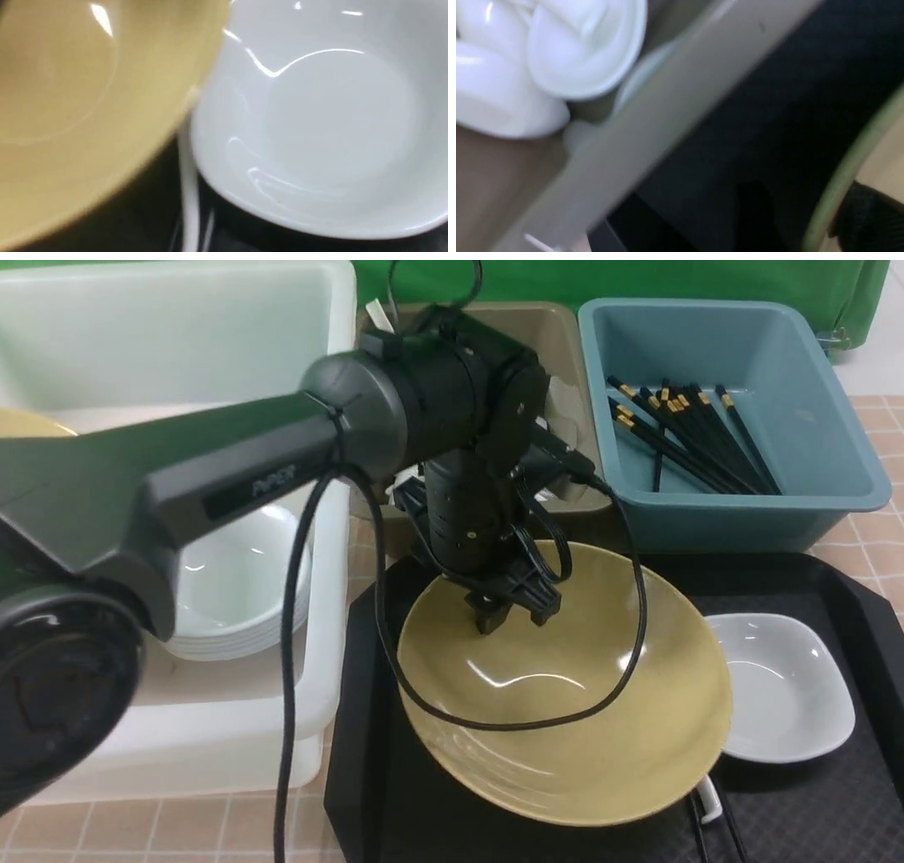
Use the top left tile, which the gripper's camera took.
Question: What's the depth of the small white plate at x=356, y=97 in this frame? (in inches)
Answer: 11

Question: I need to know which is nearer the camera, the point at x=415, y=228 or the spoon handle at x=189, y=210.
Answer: point at x=415, y=228

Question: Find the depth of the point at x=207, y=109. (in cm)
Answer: 26

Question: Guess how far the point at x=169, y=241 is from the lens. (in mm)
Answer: 265

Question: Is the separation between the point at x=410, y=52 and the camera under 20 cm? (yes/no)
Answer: no

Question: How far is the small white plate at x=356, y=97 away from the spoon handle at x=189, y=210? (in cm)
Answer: 10

